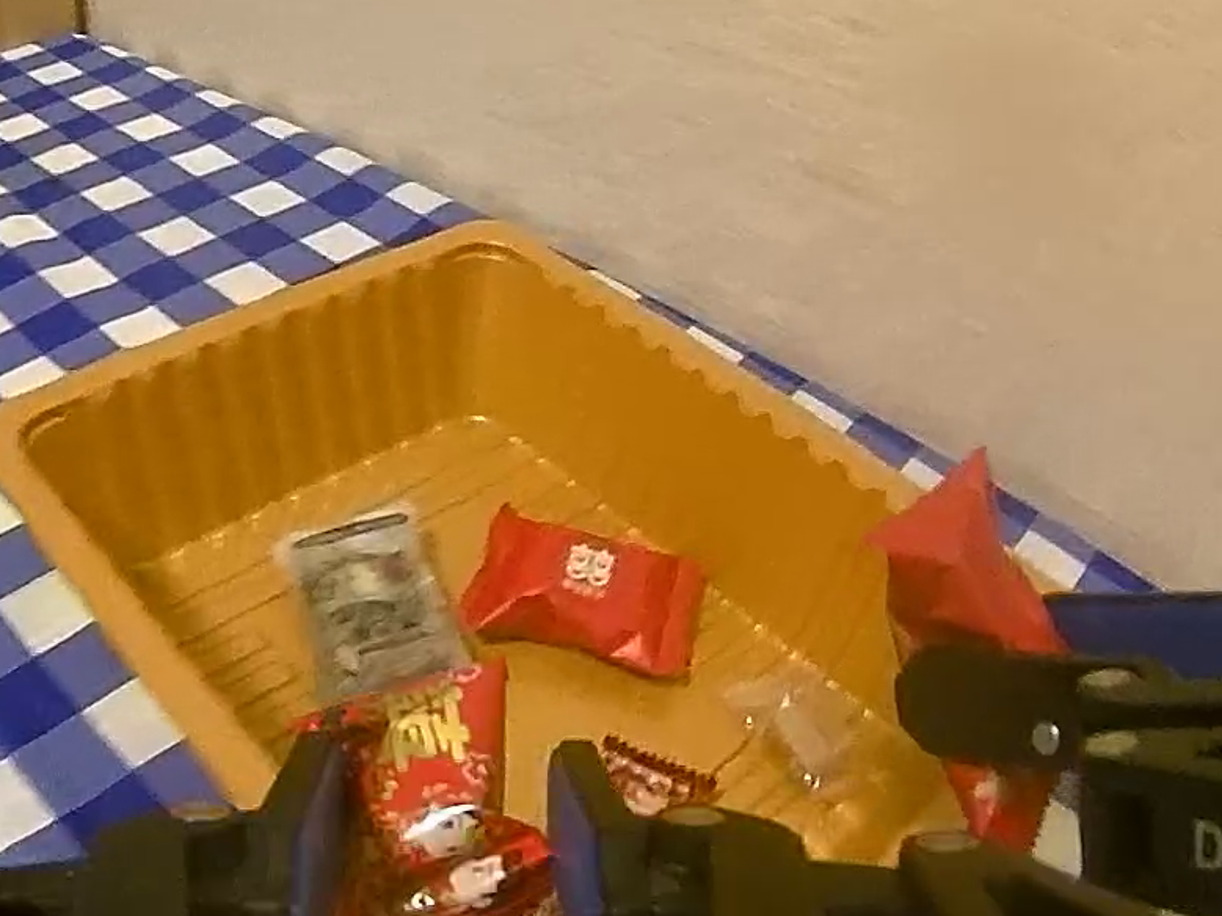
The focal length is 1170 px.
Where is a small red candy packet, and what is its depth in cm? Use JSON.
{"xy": [549, 581], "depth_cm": 34.6}
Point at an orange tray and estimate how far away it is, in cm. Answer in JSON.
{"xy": [454, 375], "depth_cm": 43.4}
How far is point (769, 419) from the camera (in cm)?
35.2
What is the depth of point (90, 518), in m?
0.354
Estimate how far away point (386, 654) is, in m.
0.325
